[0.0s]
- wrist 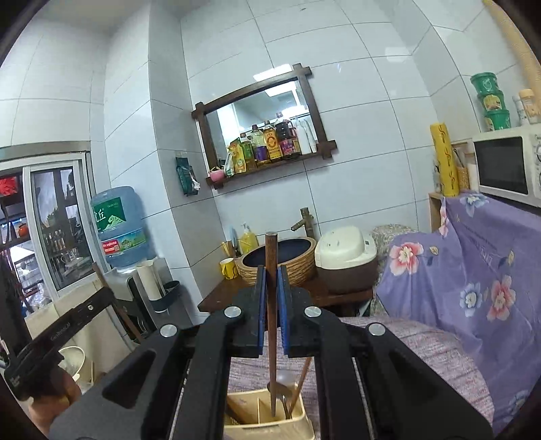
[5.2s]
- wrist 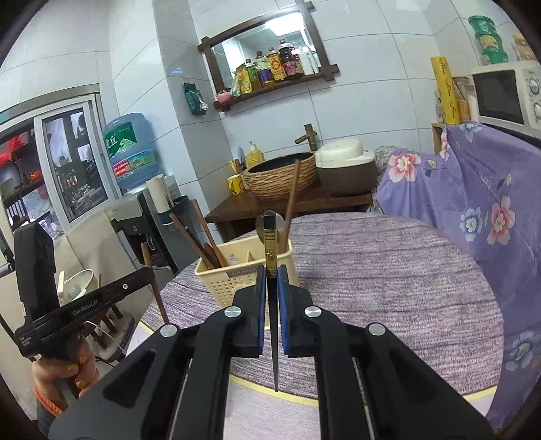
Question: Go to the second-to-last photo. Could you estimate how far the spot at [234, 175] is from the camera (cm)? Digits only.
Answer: 112.0

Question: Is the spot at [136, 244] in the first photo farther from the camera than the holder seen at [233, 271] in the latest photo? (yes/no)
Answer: Yes.

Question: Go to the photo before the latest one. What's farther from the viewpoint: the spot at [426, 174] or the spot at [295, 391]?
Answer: spot at [426, 174]

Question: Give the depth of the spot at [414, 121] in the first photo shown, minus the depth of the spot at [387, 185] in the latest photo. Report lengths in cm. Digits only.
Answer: 19.4

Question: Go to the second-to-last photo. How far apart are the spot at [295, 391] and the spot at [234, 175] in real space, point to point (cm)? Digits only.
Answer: 104.7

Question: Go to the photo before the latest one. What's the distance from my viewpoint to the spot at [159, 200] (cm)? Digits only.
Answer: 90.9

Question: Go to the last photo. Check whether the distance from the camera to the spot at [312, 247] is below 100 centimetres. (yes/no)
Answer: Yes.

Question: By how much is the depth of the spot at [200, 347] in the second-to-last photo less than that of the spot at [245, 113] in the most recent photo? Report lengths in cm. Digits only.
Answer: 111.3

